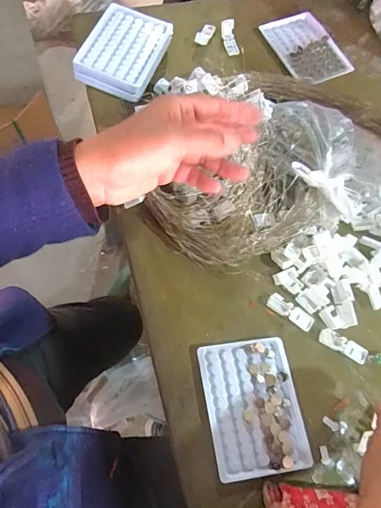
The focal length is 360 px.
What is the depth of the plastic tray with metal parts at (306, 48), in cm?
56.7
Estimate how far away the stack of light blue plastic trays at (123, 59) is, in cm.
51.1
